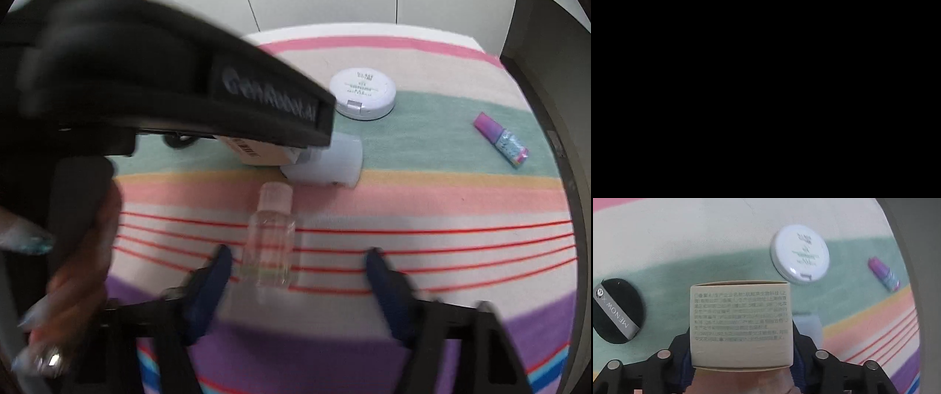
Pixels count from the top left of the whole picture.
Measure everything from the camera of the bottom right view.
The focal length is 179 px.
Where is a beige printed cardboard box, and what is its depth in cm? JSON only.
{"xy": [741, 326], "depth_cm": 8.3}
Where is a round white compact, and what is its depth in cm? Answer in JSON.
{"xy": [799, 254], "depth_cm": 14.9}
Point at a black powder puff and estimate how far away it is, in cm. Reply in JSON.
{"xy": [617, 311], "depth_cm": 11.1}
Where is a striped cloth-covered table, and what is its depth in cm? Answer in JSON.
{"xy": [685, 230], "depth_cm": 15.5}
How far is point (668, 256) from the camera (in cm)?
14.5
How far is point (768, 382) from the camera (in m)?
0.129
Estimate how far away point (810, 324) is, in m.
0.143
